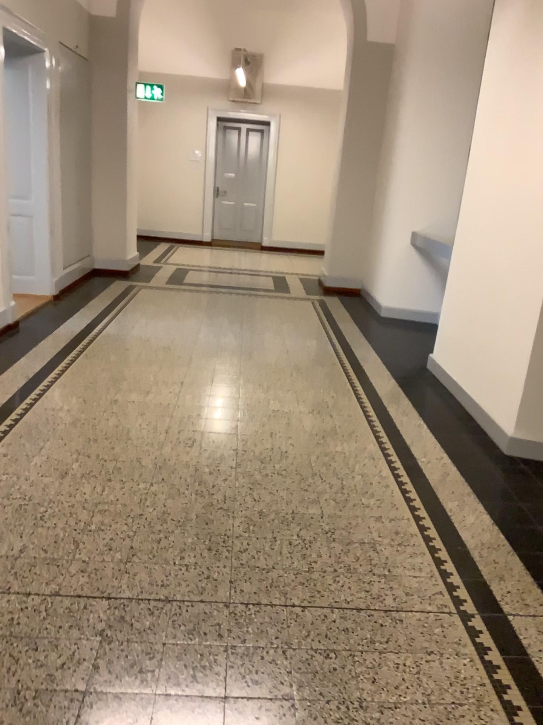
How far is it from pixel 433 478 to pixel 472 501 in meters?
0.25

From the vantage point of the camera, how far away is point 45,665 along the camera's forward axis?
181cm

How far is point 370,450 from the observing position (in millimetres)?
3418

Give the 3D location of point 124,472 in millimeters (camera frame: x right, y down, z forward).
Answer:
(-717, 544, 2924)

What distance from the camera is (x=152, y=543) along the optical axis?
95.0 inches

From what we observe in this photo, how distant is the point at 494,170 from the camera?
12.7 feet

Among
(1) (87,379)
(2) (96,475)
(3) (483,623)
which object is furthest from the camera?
(1) (87,379)

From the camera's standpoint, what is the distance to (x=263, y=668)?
186 cm

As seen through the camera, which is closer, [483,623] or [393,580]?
[483,623]

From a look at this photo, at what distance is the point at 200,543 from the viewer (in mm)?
2445

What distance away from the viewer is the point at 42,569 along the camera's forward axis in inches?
87.3

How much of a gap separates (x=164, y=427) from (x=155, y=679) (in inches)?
70.7

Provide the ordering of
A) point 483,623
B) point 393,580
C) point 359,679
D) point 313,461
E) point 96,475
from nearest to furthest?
point 359,679 < point 483,623 < point 393,580 < point 96,475 < point 313,461

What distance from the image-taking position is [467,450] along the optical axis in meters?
3.47

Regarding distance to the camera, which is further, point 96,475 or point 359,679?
point 96,475

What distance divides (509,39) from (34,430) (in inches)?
145

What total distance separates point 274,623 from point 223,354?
3.01 m

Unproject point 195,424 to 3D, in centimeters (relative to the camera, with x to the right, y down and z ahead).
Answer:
(-45, 38, 354)

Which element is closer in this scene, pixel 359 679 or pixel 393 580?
pixel 359 679

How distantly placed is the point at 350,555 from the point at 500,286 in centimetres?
211

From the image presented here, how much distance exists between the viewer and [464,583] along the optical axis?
233 centimetres

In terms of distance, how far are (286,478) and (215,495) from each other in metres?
0.40

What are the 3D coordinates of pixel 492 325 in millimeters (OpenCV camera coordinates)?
(1397, -221, 3850)
